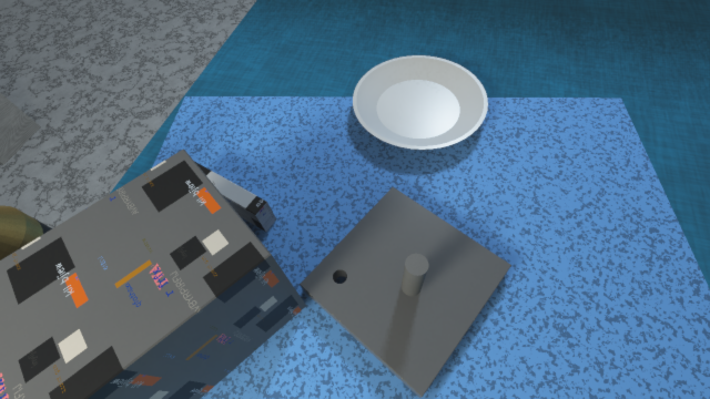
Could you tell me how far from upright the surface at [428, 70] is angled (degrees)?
59°
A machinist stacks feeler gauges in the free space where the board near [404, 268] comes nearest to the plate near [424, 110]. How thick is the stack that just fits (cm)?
4.5 cm
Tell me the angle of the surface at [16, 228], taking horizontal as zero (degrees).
58°
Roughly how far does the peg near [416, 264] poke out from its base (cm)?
4.7 cm
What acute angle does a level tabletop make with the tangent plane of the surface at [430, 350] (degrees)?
0°
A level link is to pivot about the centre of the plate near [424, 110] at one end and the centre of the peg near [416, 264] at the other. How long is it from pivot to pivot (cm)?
20.7 cm
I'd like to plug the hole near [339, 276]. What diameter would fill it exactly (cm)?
1.2 cm
